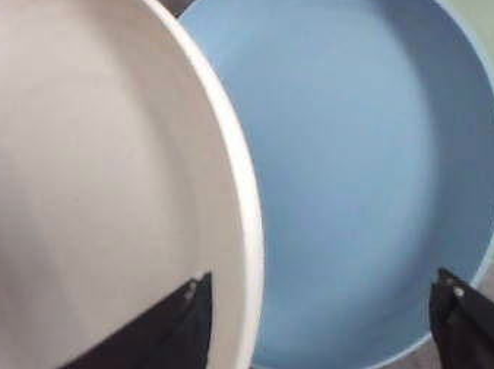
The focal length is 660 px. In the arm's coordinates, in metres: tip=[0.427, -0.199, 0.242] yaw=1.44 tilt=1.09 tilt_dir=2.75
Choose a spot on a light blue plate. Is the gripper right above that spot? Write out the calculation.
Light blue plate: pixel (360, 86)
Going straight down, the gripper lands: below the image
Offset right in the image ≈ 0.069 m
Offset up in the image ≈ 0.173 m
Image right, in the arm's axes = (cos(yaw), sin(yaw)) = (cos(1.44), sin(1.44)) = (0.130, 0.991)
Image up, in the arm's axes = (-sin(yaw), cos(yaw)) = (-0.991, 0.130)
Move = offset right × image right + offset up × image up = 0.069 × (0.130, 0.991) + 0.173 × (-0.991, 0.130) = (-0.162, 0.091) m
Goal = tip + move = (0.427, -0.199) + (-0.162, 0.091) = (0.265, -0.108) m
Distance to move = √((-0.162)² + 0.091²) = 0.186 m
Lined up (within 0.02 m)? 0.186 ≥ 0.02, so no
